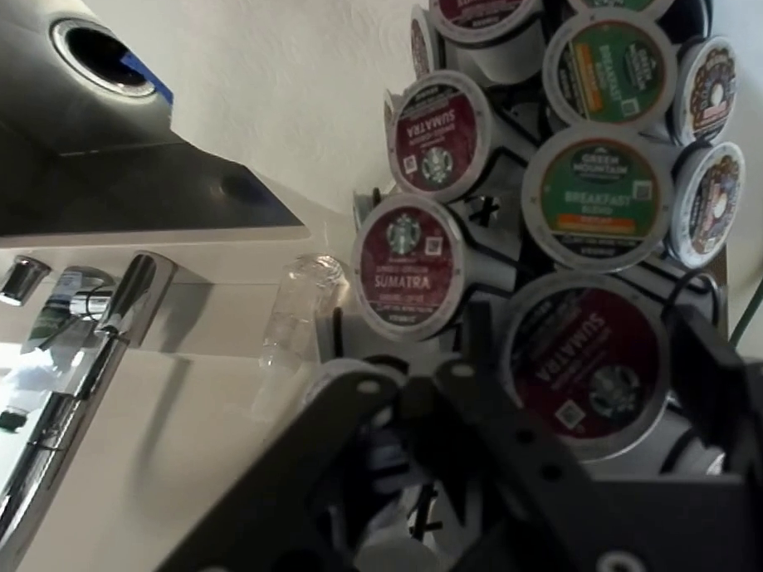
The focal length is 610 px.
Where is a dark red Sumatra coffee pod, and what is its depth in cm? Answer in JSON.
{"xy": [586, 360], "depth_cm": 16.6}
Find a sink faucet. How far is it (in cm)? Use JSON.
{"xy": [71, 422], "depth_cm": 52.8}
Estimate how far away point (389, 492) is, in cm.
11.8
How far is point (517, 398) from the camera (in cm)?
16.5
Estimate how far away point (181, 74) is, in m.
0.408
